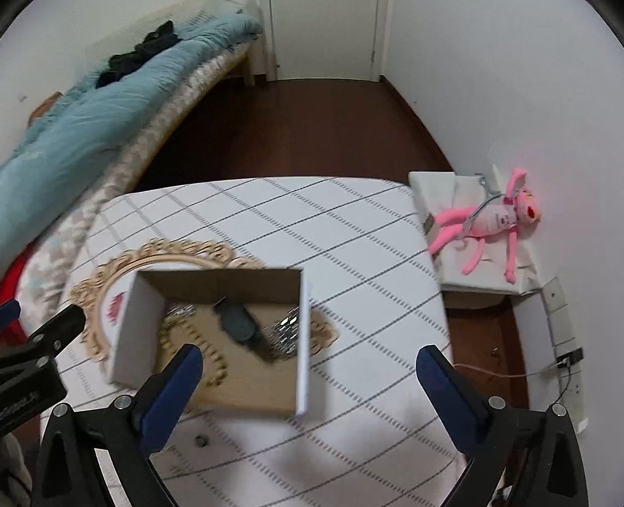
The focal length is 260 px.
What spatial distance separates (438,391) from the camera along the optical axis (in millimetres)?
78

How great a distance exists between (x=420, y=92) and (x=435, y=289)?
1.411 meters

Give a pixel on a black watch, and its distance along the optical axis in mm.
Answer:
(240, 323), 207 mm

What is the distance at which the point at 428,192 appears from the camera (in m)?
0.728

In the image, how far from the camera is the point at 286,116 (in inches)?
55.03

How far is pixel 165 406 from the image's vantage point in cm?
6.3

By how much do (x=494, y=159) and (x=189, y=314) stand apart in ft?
3.187

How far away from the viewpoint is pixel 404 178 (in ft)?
3.556

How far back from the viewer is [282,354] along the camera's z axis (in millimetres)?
243

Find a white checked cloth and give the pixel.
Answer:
[353,282]

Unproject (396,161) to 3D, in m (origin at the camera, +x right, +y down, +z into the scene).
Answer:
(0.405, -0.452, 1.154)

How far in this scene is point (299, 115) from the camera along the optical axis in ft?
4.604

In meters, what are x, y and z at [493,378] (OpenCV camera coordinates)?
(0.566, 0.373, 0.583)

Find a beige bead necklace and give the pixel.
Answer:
(217,359)

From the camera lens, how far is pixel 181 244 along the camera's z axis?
1.063 ft

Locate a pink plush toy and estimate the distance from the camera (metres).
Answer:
(487, 223), 0.602 metres

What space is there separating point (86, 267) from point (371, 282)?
1.444 feet

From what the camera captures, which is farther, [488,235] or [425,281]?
[488,235]

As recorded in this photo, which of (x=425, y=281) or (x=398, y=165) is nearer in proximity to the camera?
(x=425, y=281)

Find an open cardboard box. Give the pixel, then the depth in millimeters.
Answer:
[137, 328], 212 millimeters

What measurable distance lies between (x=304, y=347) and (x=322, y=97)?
1824mm

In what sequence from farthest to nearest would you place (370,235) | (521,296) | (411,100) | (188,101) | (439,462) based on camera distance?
1. (411,100)
2. (188,101)
3. (521,296)
4. (370,235)
5. (439,462)

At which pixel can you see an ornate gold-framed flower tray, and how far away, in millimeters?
(101, 290), 283 millimeters
